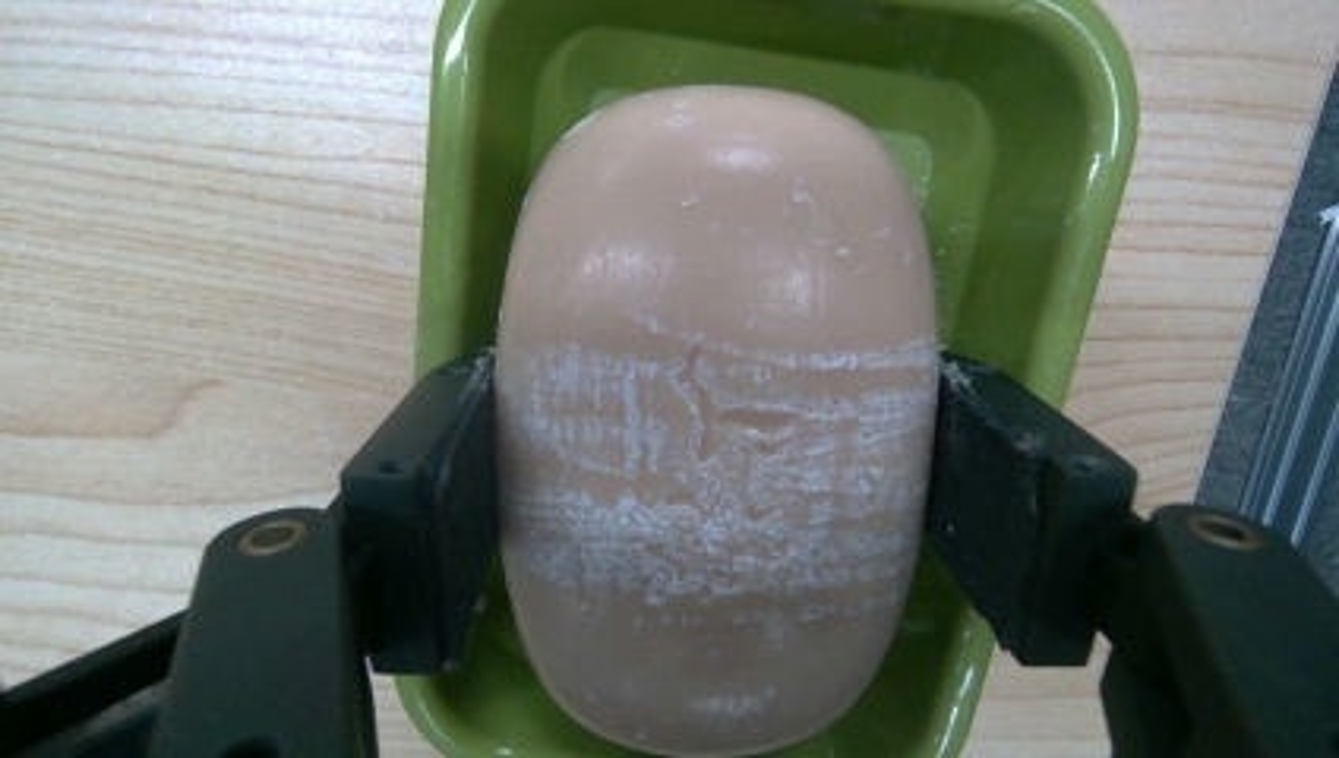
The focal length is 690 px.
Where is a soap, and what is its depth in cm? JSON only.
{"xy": [718, 348], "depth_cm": 7.3}
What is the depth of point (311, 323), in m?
0.13
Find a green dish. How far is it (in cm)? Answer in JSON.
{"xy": [986, 83], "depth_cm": 10.4}
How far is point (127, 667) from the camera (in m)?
0.06
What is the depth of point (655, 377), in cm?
7.4
